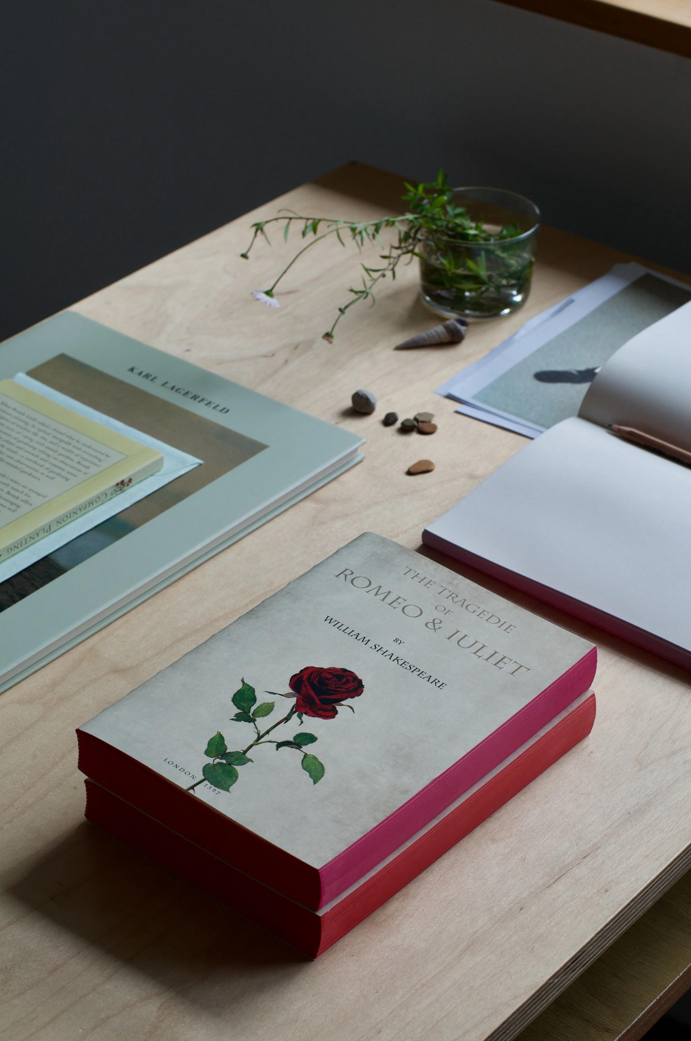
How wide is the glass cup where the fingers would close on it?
7.7 centimeters
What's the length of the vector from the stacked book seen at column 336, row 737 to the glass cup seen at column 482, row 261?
42.5 centimeters
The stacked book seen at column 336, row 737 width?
15.5 centimeters
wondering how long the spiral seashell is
5.2 centimeters
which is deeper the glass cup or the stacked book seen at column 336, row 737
The glass cup
